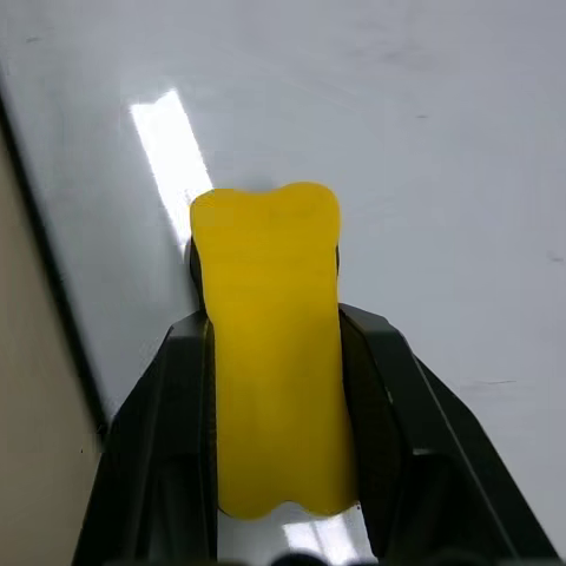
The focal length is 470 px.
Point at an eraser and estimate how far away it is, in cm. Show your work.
Location: (271, 343)
Opposite edges: (263, 192), (283, 503)
Span in the image = sqrt((283 - 263)^2 + (503 - 192)^2) = 312 px
Physical span ≈ 5.9 cm
Distance from the camera = focal length * physical span / span in the image = 470 * 5.9 / 312 = 8.9 cm
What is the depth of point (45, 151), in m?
0.106
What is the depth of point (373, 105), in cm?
12.8
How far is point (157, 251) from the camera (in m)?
0.109
